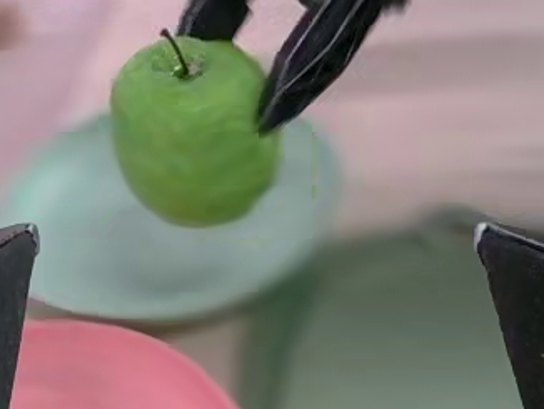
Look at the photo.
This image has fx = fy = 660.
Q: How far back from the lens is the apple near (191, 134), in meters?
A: 0.241 m
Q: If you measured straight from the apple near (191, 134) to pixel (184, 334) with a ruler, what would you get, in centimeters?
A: 10.3 cm
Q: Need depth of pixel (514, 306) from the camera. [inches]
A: 3.7 in
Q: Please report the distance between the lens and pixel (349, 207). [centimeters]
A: 36.2 cm
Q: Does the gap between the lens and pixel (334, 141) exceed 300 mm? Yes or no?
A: yes
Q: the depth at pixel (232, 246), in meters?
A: 0.339 m
